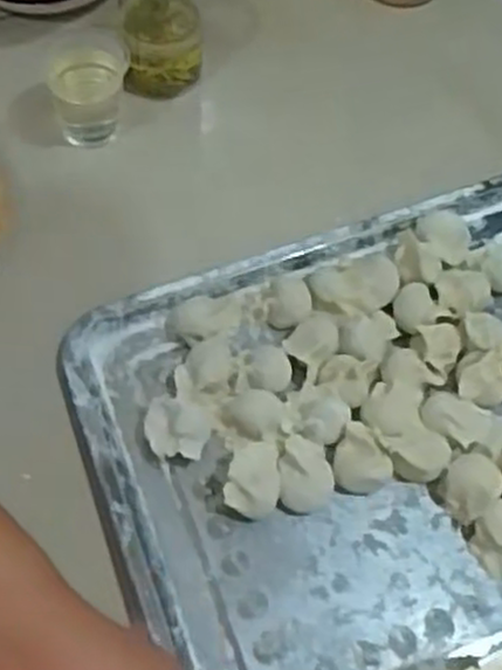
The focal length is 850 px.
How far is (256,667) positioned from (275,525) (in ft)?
0.269

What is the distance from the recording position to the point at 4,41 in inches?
28.80

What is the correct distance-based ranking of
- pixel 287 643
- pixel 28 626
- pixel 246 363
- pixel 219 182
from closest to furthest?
pixel 28 626, pixel 287 643, pixel 246 363, pixel 219 182

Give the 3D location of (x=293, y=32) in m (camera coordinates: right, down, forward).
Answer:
(0.040, -0.284, 0.768)

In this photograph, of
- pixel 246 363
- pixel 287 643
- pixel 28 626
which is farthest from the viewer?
pixel 246 363

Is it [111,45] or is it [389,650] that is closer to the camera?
[389,650]

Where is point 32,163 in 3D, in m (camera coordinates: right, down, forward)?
(-0.178, -0.140, 0.670)

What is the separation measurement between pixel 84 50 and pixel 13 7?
0.123 metres

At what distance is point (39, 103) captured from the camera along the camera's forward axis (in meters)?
0.678

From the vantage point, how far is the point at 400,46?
771 mm

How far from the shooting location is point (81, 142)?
0.684 meters

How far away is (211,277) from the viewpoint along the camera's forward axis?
2.018ft

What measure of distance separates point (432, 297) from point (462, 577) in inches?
7.38

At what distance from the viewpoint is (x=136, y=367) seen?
602 mm

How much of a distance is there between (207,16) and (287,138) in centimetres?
13.8

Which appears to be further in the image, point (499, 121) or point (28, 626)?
point (499, 121)

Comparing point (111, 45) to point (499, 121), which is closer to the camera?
point (111, 45)

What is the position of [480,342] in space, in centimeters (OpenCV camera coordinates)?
(15.7, 0.3, 59.6)

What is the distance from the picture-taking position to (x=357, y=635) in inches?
21.07

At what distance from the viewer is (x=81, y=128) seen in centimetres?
68.2

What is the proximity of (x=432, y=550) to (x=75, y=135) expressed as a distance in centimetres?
41.1

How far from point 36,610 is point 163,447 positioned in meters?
0.220

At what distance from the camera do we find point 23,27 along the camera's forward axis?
2.396 ft
